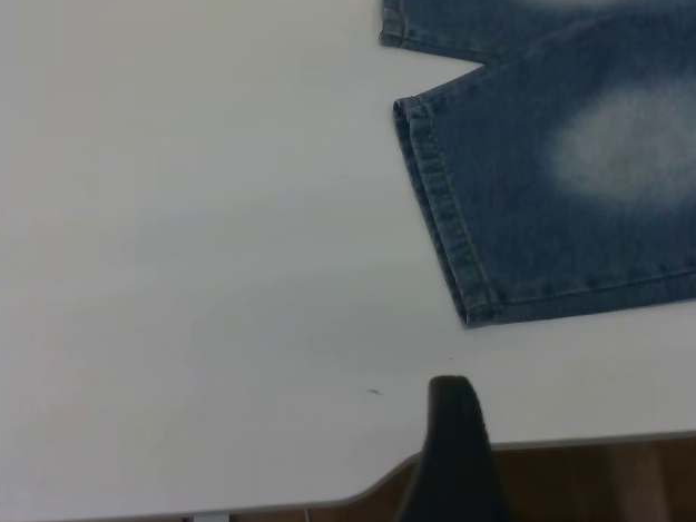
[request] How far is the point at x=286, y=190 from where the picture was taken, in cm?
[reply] ~45.0 cm.
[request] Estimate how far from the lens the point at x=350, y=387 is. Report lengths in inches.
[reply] ~16.1 in.
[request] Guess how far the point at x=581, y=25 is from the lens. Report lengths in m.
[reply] ~0.465 m.
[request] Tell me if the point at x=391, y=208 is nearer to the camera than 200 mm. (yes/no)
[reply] No.
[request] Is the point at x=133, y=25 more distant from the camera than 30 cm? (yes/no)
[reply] Yes.
